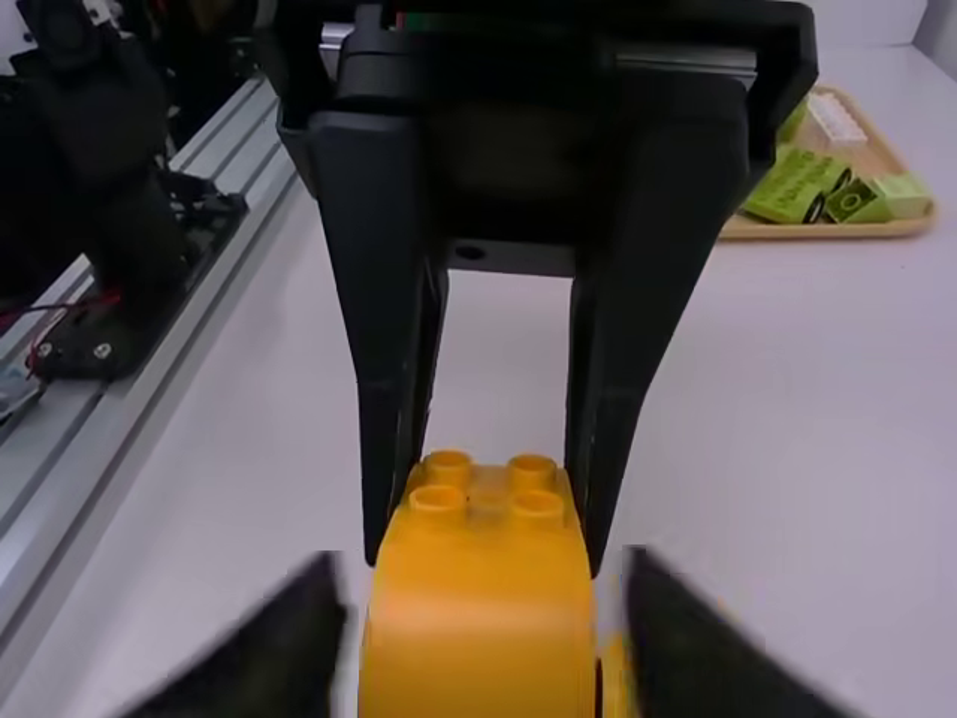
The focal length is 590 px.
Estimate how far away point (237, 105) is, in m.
0.644
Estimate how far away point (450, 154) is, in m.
0.109
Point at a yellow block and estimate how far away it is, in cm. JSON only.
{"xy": [480, 631], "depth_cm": 8.1}
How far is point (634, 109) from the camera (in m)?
0.095
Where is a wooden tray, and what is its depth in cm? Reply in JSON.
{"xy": [872, 157], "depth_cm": 51.4}
